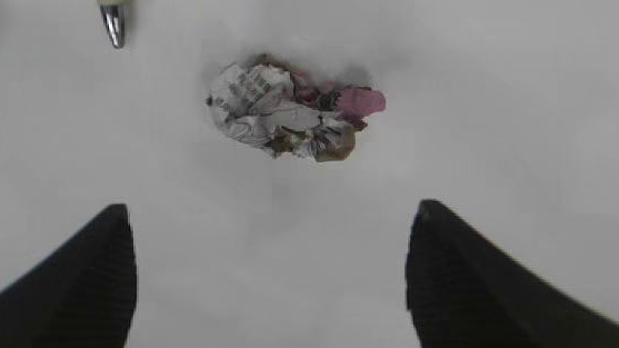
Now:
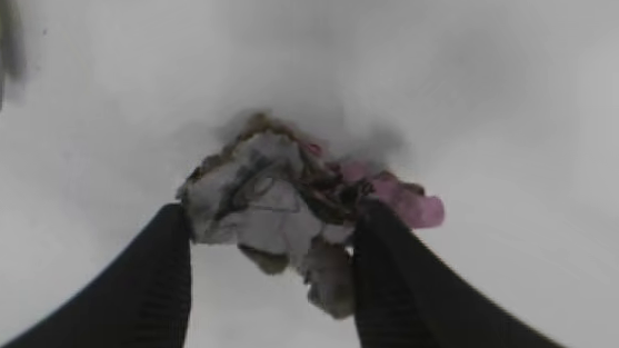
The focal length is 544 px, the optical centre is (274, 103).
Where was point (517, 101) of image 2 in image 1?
[428, 44]
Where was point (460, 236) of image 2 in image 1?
[404, 142]
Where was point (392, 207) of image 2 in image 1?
[353, 103]
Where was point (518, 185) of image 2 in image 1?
[438, 103]
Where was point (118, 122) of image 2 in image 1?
[186, 59]
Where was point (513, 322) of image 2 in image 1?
on the gripper
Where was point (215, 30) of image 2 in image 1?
[244, 0]
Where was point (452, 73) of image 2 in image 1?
[386, 26]
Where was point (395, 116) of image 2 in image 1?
[354, 55]
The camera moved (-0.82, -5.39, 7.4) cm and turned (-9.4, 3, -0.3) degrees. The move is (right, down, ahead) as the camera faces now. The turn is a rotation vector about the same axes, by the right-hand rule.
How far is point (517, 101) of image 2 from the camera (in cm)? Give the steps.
Match in image 1: (428, 44)
Lens distortion: small
Without the rotation = (428, 44) rotated by (9.4, -3, 0.3) degrees = (403, -47)
Disparity in y = -47 − 101 = -148 px
Pixels from centre = -47 − 103 = -150 px
Depth = (focal length × move down − pixels from centre × move ahead) / disparity = (544 × (-5.39) − (-150) × 7.4) / (-148) = (-2932.16 − (-1110)) / (-148) = -1822.16 / (-148) = 12.3 cm
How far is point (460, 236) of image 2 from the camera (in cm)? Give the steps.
Match in image 1: (404, 142)
Lens distortion: small
Without the rotation = (404, 142) rotated by (9.4, -3, 0.3) degrees = (374, 53)
Disparity in y = 53 − 236 = -183 px
Pixels from centre = 53 − 103 = -50 px
Depth = (focal length × move down − pixels from centre × move ahead) / disparity = (544 × (-5.39) − (-50) × 7.4) / (-183) = (-2932.16 − (-370)) / (-183) = -2562.16 / (-183) = 14.0 cm
